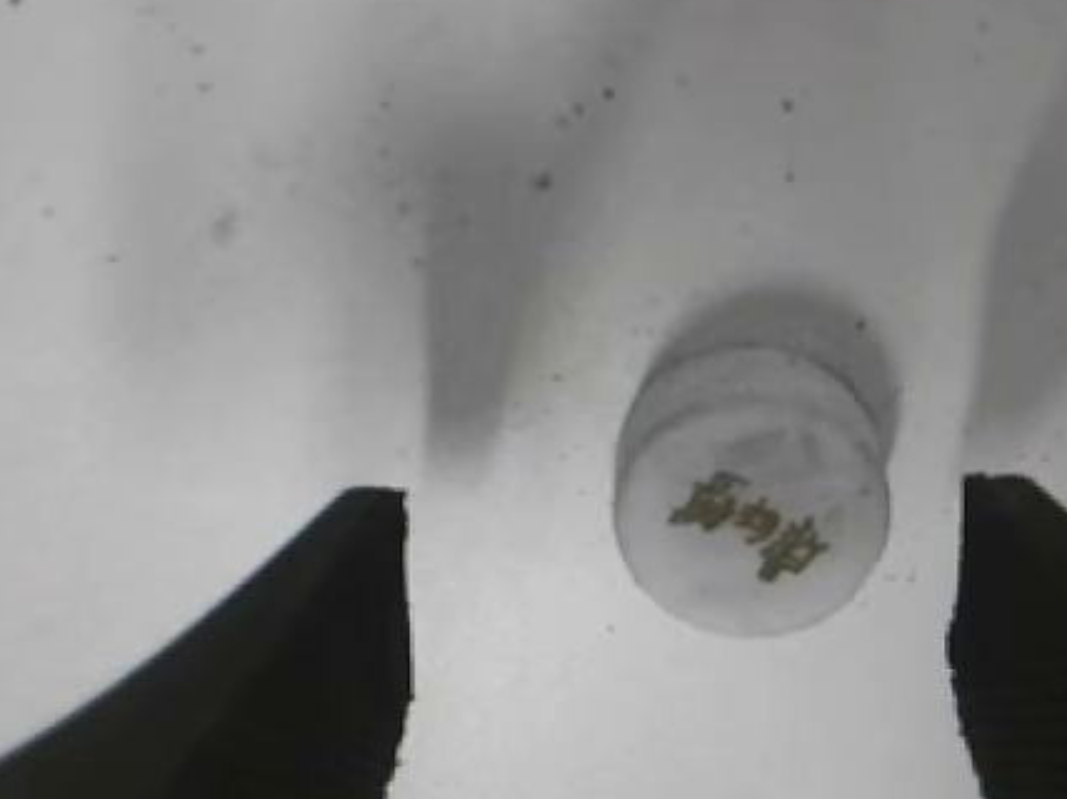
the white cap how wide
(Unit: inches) 1.1in.
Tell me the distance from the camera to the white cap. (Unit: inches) 5.0in.
